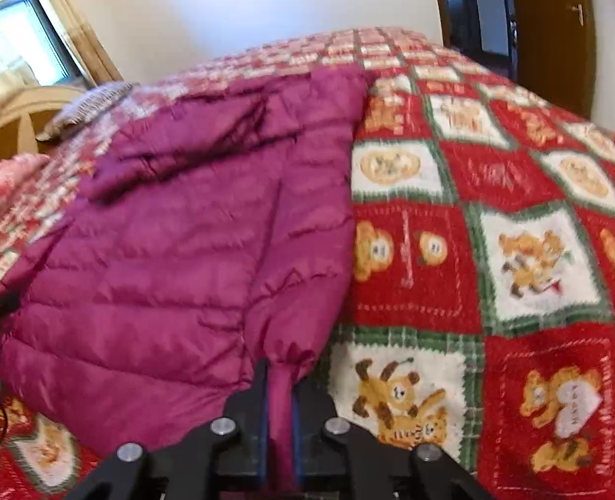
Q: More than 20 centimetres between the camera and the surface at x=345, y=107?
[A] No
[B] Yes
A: [B]
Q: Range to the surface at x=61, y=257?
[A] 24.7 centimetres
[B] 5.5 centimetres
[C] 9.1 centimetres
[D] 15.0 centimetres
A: [A]
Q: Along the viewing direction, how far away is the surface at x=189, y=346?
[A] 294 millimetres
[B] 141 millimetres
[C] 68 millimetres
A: [B]
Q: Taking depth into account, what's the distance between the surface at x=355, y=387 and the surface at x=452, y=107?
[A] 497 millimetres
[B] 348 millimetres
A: [B]
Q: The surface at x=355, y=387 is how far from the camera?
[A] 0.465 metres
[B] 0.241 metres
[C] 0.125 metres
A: [C]
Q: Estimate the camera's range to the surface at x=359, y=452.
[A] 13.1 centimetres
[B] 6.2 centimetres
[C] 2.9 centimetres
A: [B]
